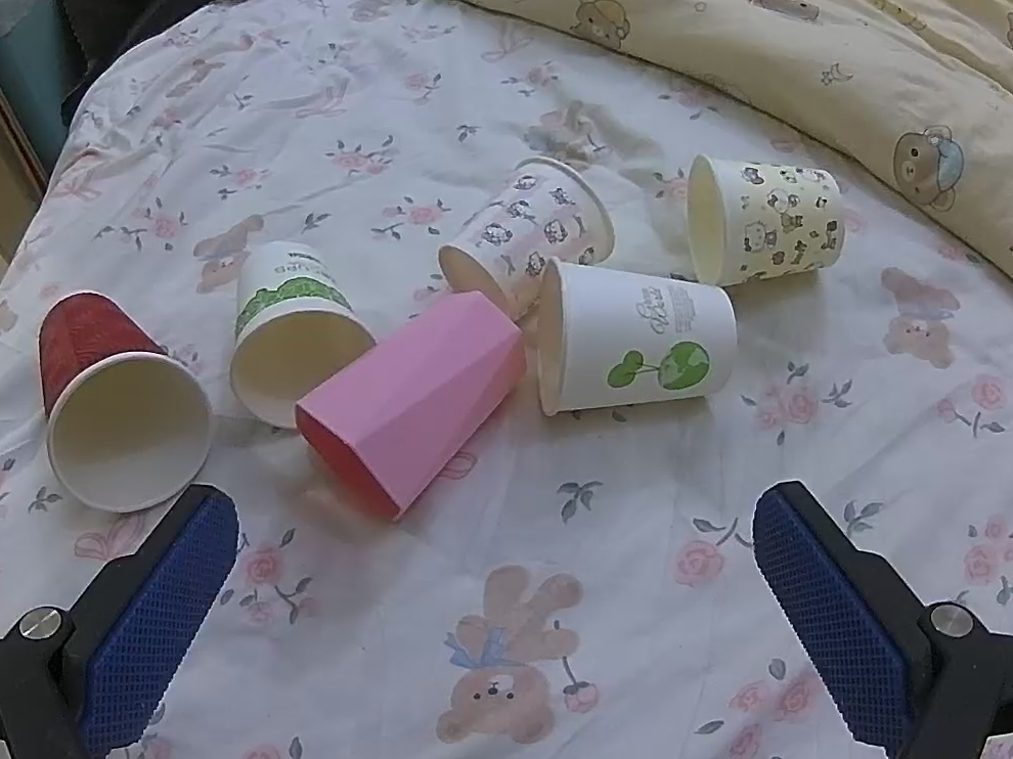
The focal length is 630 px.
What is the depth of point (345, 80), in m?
0.528
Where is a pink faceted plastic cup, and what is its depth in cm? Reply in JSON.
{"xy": [392, 416], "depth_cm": 24.1}
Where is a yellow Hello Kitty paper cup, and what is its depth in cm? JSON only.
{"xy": [755, 223], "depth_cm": 27.9}
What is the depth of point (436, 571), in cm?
25.2
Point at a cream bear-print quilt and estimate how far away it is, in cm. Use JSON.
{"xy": [886, 1], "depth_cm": 41.5}
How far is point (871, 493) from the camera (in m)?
0.236
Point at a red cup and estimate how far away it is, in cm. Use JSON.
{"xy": [130, 416], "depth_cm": 26.8}
